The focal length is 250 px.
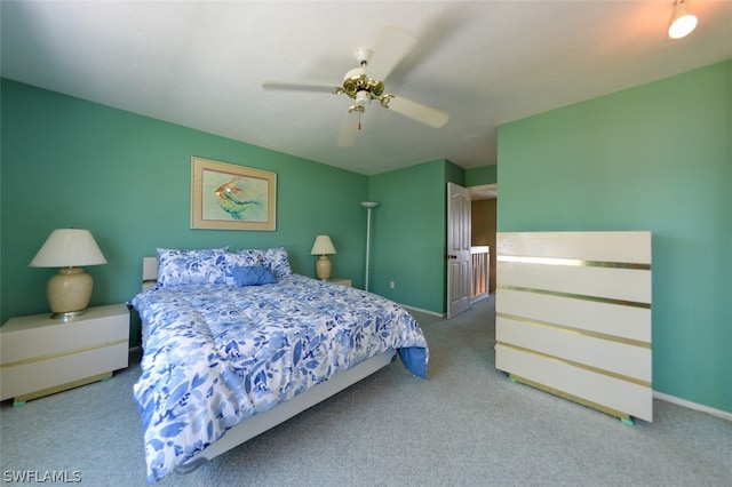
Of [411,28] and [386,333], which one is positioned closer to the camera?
[411,28]

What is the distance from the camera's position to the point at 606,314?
70.0 inches

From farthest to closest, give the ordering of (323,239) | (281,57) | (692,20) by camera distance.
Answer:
(323,239)
(281,57)
(692,20)

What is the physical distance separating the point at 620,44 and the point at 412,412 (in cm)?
277

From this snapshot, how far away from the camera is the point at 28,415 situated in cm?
165

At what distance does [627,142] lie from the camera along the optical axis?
6.74ft

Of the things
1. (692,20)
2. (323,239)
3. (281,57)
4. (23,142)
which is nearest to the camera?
(692,20)

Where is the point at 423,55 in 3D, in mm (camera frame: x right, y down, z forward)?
(394, -1282, 1719)

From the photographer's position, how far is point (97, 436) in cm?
150

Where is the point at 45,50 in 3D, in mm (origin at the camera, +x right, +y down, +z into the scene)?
(-2199, -1321, 1729)

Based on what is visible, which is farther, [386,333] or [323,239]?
[323,239]

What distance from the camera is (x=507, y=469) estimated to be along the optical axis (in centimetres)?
134

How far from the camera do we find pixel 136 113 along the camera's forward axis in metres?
2.60

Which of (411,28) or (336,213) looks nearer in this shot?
(411,28)

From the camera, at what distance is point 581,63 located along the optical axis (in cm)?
177

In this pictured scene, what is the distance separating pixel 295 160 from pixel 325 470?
11.9ft

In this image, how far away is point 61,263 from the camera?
1.93 metres

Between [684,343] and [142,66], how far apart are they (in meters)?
4.53

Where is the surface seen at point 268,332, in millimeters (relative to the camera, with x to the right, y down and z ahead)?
(-545, 494, 1405)

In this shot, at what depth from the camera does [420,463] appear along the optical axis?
1.37m

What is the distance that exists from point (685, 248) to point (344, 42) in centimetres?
283

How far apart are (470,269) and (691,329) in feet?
8.88

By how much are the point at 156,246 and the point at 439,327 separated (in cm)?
355
